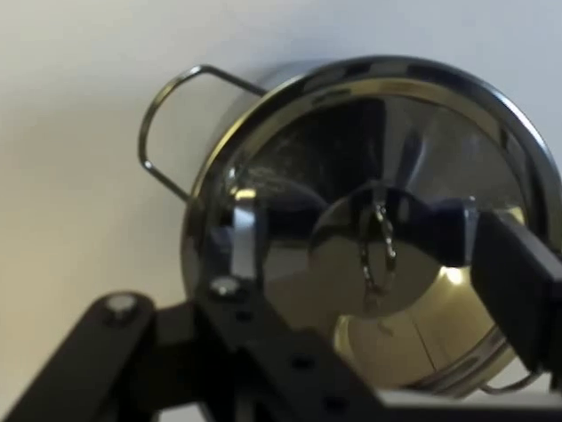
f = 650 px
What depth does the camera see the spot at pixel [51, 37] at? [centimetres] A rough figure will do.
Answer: 21 centimetres.
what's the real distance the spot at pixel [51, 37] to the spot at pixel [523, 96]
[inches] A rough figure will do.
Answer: 6 inches.
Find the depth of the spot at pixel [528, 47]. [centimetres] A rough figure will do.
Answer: 23 centimetres.
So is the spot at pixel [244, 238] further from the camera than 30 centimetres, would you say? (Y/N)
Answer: N.
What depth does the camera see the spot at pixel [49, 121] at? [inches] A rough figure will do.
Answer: 9 inches.
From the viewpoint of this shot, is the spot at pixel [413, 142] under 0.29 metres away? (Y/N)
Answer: Y.
